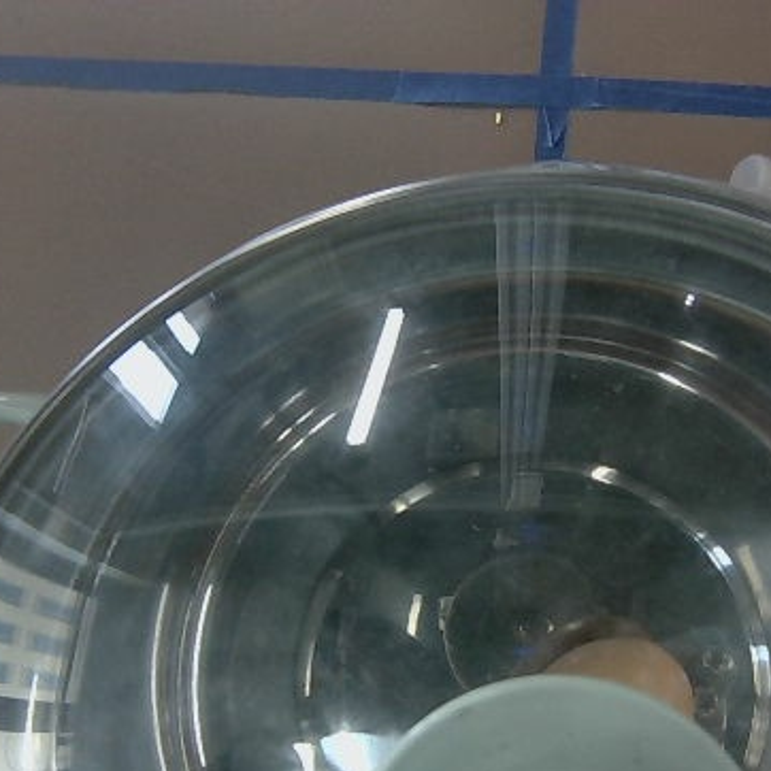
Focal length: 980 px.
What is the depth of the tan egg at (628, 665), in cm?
28.3
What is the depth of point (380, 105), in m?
0.311
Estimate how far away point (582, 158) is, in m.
0.310
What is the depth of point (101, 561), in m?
0.213
